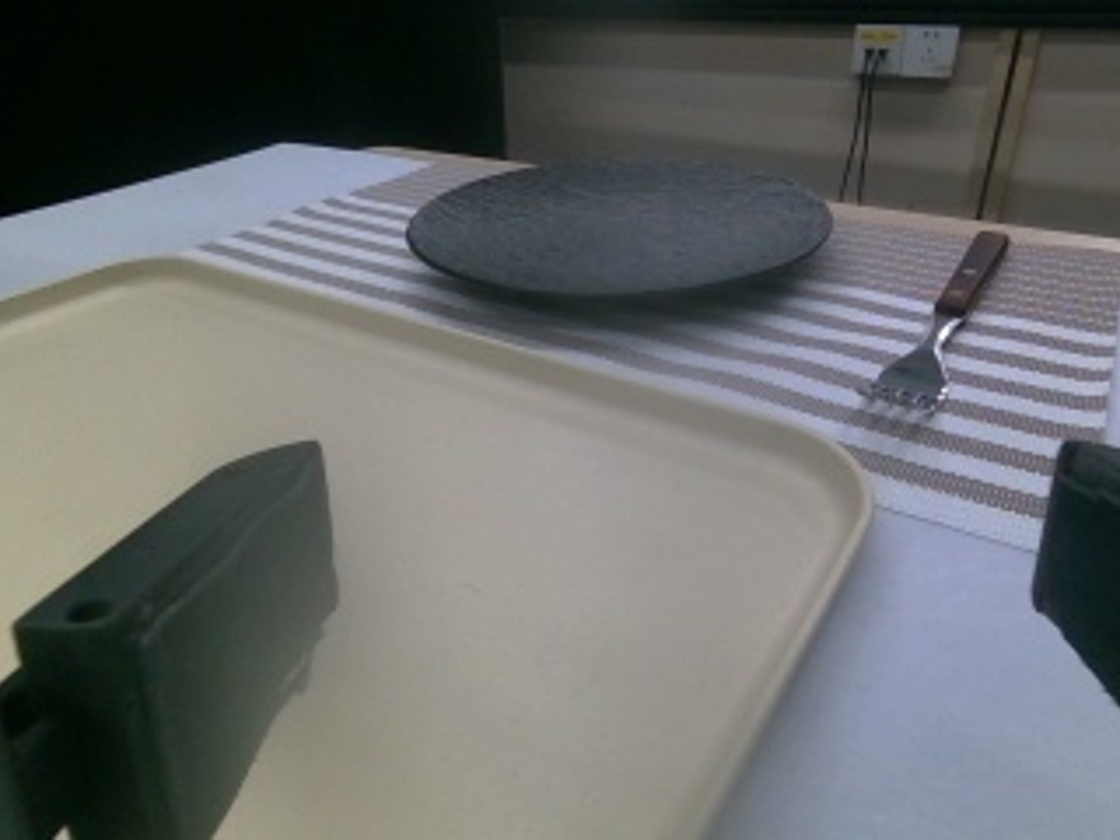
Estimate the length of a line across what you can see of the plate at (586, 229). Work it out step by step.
Physical size ≈ 20.2 cm
Edges: (407, 229), (831, 229)
Size in the image = 831 − 407 = 424 px
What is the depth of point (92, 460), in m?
0.247
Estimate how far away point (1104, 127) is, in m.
1.220
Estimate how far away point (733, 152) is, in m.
1.504
